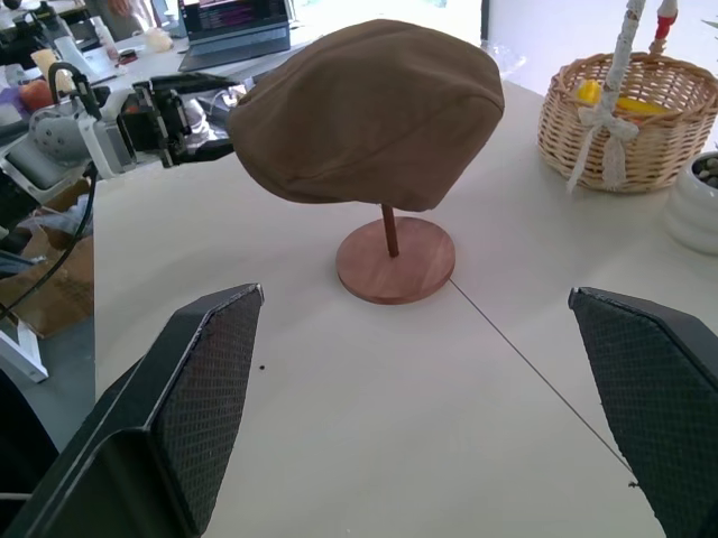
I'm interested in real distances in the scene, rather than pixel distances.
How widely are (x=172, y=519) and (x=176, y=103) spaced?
0.41 m

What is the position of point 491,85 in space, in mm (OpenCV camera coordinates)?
(112, -148, 357)

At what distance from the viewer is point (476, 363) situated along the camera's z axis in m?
0.41

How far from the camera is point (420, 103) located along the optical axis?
33.3cm

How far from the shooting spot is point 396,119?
0.34m

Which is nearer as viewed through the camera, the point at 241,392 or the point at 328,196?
the point at 241,392

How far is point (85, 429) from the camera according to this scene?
57mm

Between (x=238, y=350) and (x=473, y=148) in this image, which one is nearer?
(x=238, y=350)

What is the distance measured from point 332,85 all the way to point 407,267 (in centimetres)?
22.3

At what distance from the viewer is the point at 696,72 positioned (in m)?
0.57

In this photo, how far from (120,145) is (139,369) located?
14.83 inches

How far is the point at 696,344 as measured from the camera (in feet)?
0.22

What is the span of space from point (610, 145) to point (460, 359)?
0.32 metres

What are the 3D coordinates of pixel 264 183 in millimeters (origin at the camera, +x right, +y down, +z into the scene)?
(-75, -72, 373)

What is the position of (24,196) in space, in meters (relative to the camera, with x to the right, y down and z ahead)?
(-0.317, -0.069, 0.422)

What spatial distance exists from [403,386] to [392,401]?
0.73 inches

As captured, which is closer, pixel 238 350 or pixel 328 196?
pixel 238 350

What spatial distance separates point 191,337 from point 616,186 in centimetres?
59.4

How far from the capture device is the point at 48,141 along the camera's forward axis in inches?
15.93

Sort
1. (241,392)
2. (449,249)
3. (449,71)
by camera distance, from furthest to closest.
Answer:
(449,249), (449,71), (241,392)

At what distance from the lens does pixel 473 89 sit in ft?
1.10

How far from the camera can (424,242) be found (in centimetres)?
52.2

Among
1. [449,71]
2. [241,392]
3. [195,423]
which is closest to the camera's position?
[195,423]
